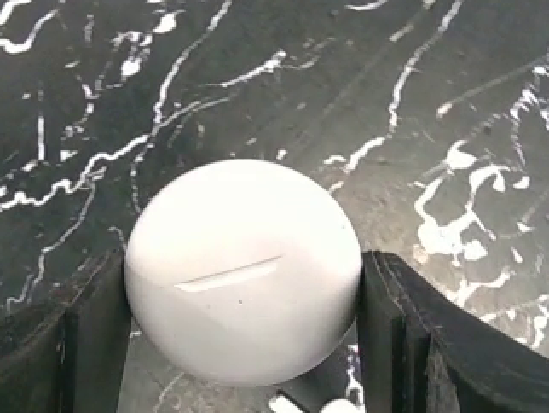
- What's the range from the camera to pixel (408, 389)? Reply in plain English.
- The camera sees pixel (408, 389) at a depth of 101mm.
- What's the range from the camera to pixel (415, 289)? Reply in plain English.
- The camera sees pixel (415, 289) at a depth of 116mm.
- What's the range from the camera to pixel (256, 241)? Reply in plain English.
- The camera sees pixel (256, 241) at a depth of 132mm.
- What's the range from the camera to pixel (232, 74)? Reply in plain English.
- The camera sees pixel (232, 74) at a depth of 259mm.
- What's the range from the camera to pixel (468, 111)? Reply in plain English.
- The camera sees pixel (468, 111) at a depth of 249mm.
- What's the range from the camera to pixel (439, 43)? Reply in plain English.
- The camera sees pixel (439, 43) at a depth of 253mm.
